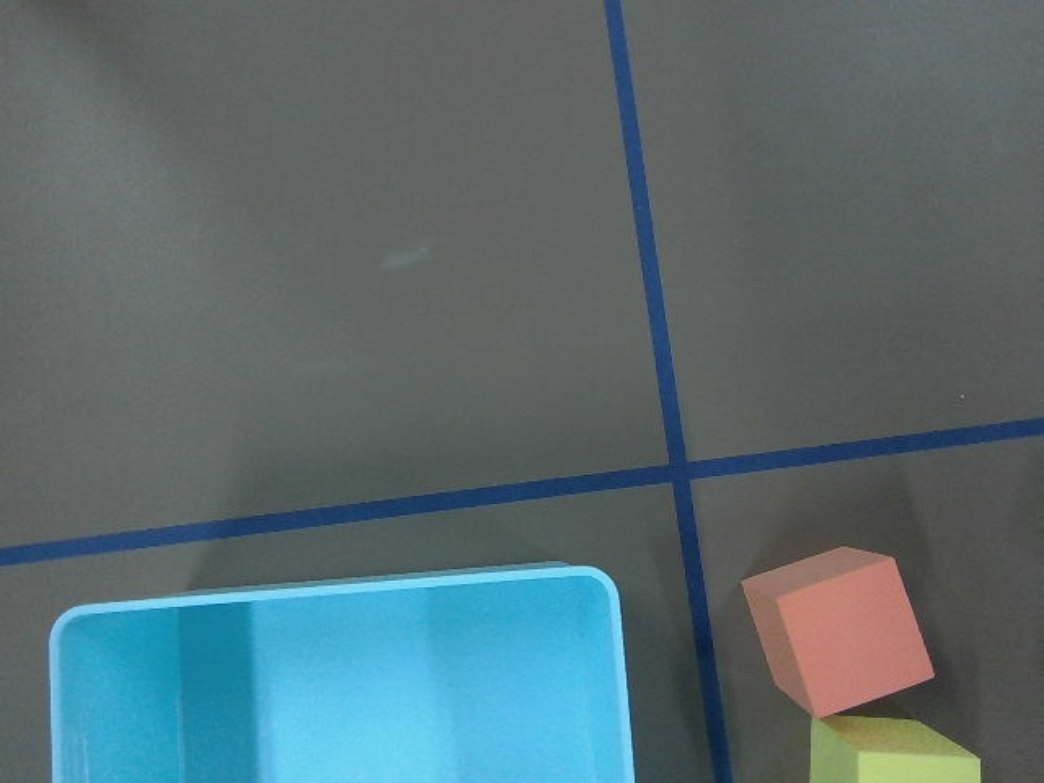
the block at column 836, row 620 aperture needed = 7.9 centimetres
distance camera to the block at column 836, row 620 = 36.7 centimetres
